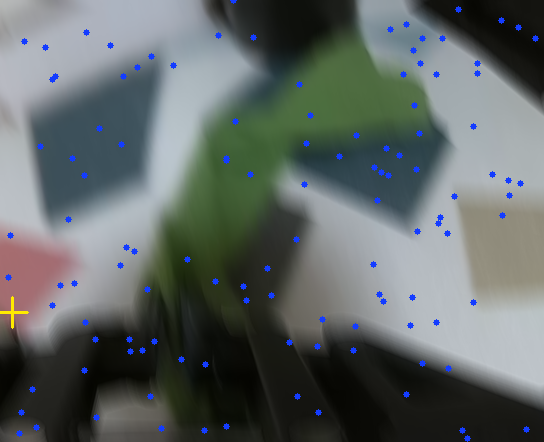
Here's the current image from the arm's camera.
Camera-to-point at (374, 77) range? 24.8 cm
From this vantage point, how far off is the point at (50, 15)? 28.1 cm
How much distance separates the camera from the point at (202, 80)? 28.8 cm
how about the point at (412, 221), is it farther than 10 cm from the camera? yes
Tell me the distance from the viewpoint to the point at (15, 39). 28.2 cm
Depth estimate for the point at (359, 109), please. 23.8 cm
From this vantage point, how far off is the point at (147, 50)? 32.7 cm
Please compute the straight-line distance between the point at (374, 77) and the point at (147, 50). 16.5 cm
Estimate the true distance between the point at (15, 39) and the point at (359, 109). 22.1 cm
